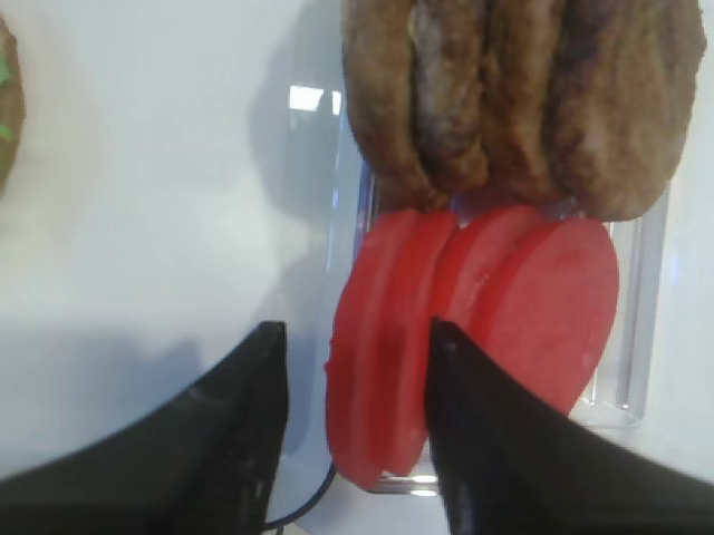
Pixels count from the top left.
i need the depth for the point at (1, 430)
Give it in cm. 19.4
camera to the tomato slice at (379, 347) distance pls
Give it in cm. 13.6
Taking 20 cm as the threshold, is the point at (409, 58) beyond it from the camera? Nope
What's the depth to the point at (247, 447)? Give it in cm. 8.5
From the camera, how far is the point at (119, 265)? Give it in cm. 19.5
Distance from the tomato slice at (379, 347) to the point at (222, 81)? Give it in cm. 11.7
